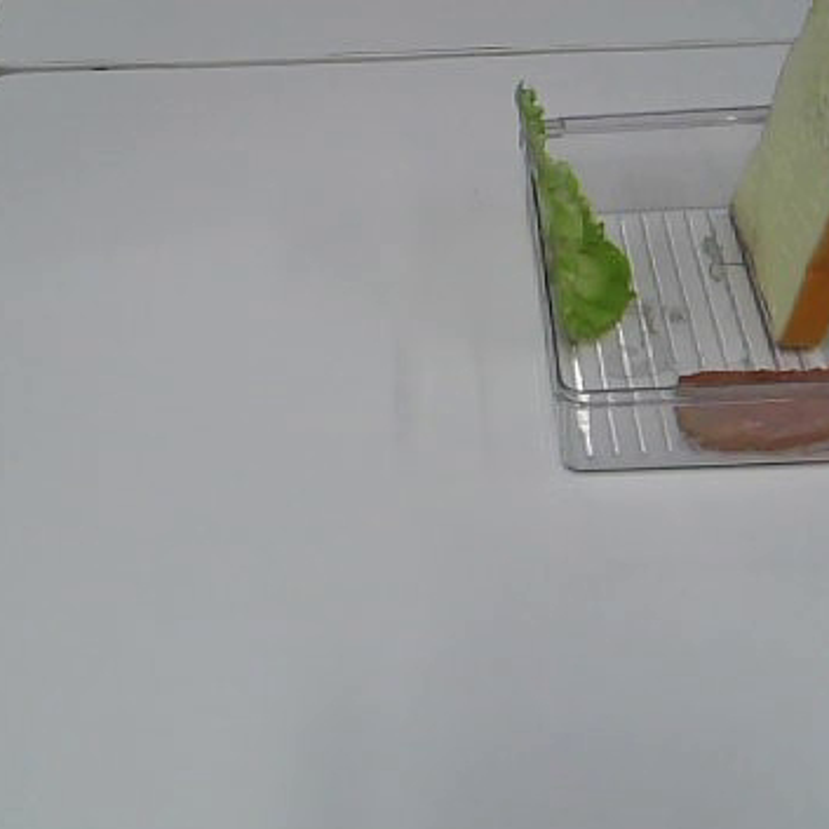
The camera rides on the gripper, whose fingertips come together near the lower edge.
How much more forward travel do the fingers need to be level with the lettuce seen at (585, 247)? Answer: The forward distance from the fingertips along the tool axis to the lettuce seen at (585, 247) is 41.9 cm.
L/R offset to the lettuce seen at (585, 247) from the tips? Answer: The off-center distance of the lettuce seen at (585, 247) from the gripper centerline is 9.1 cm right.
